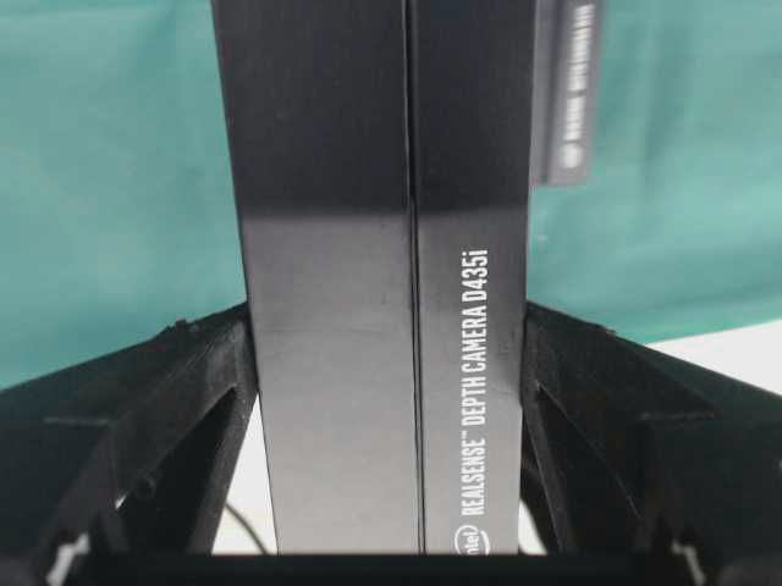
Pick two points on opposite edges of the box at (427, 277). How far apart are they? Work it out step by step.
True size: about 5.3 cm
Edge pixels: (246, 277), (527, 277)
Size in pixels = 527 - 246 = 281 px
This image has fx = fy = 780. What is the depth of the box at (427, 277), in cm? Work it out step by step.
Distance = focal length * true size / size in pixels = 780 * 5.3 / 281 = 14.7 cm
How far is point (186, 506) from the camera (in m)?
0.13
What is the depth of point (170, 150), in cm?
42.5
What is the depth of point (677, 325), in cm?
54.2
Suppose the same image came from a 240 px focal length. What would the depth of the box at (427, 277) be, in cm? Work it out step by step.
Distance = focal length * true size / size in pixels = 240 * 5.3 / 281 = 4.5 cm
